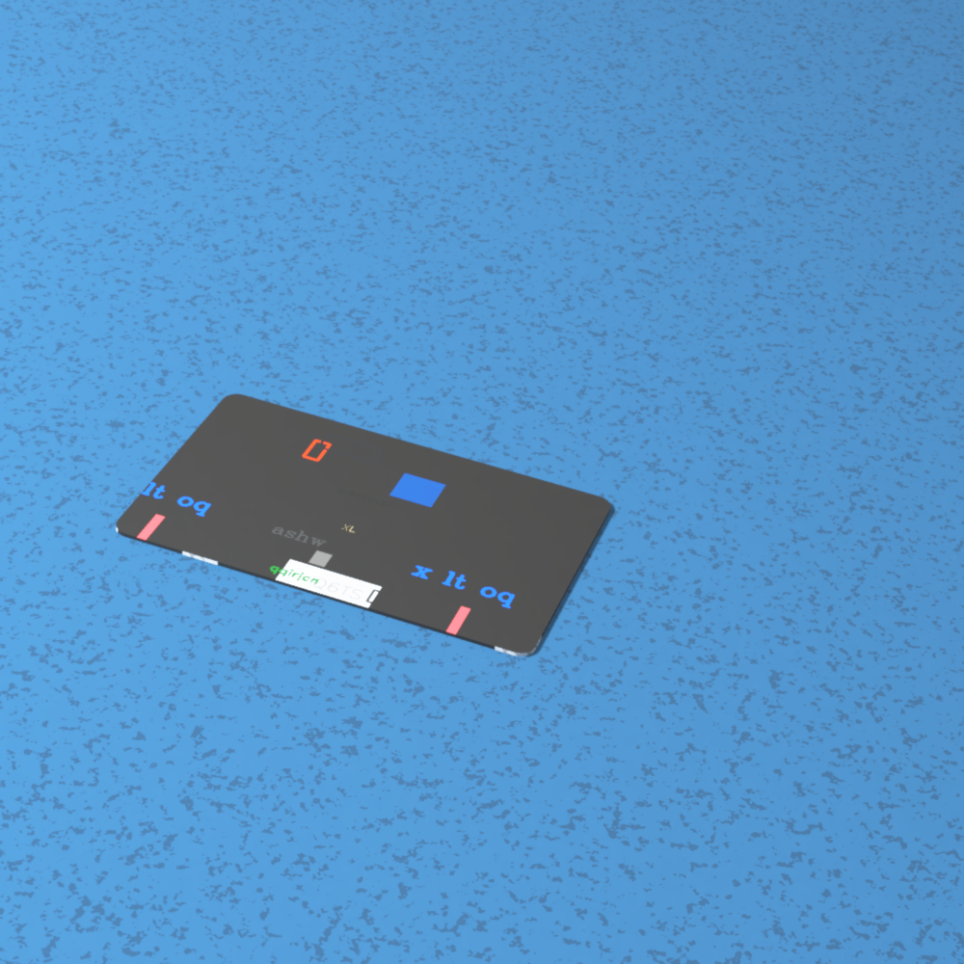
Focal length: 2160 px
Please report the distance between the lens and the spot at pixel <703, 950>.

about 344 mm

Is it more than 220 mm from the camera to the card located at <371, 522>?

yes

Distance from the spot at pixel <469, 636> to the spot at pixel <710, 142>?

about 222 mm

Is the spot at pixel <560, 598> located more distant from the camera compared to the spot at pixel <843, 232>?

no

